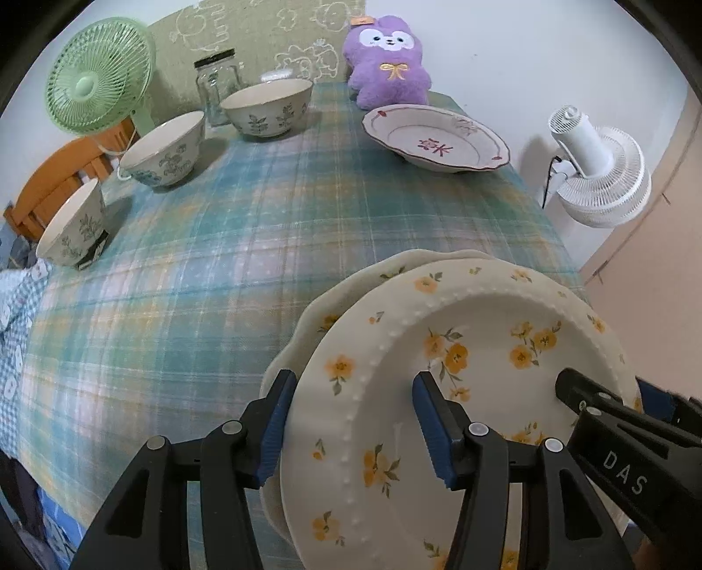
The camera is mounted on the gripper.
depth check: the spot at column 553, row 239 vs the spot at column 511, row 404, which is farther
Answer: The spot at column 553, row 239.
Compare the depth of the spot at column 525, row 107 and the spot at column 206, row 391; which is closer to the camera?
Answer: The spot at column 206, row 391 is nearer.
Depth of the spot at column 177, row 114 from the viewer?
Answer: Somewhere near 0.392 metres.
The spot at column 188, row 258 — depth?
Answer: Estimated at 0.202 metres.
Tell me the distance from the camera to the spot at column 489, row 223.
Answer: The depth is 0.217 metres.
